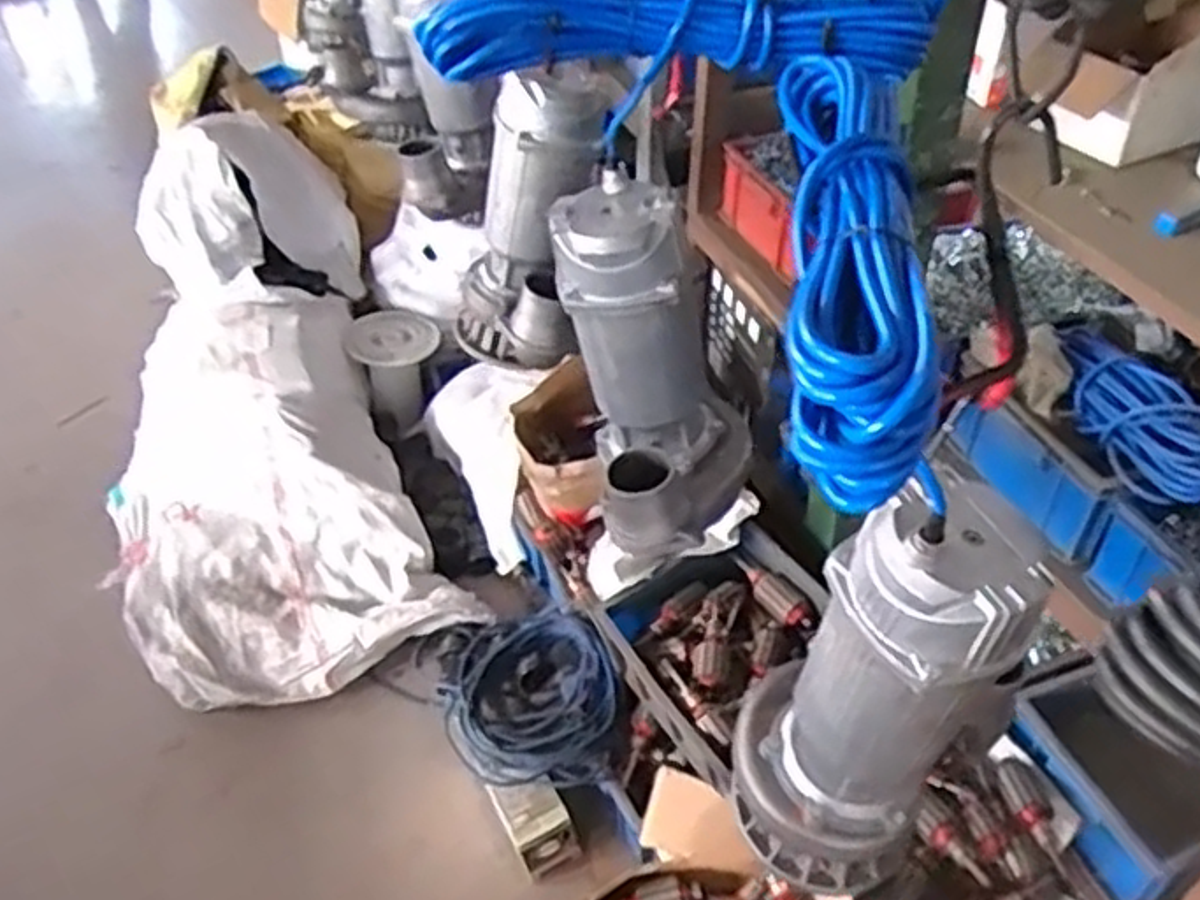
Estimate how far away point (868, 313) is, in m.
0.525
